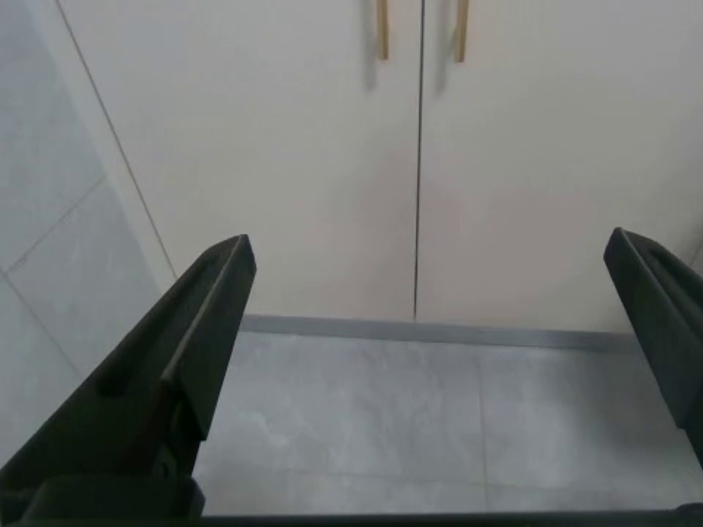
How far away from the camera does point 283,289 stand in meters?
0.82

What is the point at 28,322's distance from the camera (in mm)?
570

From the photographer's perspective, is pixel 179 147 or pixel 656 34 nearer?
pixel 656 34

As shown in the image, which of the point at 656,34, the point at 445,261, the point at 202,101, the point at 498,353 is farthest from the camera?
the point at 498,353

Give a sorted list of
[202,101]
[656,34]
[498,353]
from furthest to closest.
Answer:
1. [498,353]
2. [202,101]
3. [656,34]

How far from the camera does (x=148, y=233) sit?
0.76 m

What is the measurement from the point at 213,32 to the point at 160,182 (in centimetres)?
23.5

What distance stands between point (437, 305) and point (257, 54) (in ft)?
1.56

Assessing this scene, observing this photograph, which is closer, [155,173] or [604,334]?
[155,173]

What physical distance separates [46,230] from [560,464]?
31.75 inches

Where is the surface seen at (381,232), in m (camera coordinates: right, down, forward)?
(0.043, -0.047, 0.709)

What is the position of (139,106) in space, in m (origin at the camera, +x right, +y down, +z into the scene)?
(-0.259, -0.193, 0.610)

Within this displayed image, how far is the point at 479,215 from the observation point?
0.67 m

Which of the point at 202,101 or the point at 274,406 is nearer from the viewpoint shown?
the point at 202,101

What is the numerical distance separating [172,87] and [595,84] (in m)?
0.49

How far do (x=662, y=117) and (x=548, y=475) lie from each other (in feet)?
1.84

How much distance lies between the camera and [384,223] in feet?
2.29

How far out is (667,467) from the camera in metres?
0.73

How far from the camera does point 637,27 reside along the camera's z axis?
47.1 centimetres

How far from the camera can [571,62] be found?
50.4 centimetres

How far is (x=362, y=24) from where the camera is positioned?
1.671ft

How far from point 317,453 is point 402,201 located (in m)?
0.46

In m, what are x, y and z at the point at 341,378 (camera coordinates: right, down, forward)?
(-0.020, 0.219, 0.915)
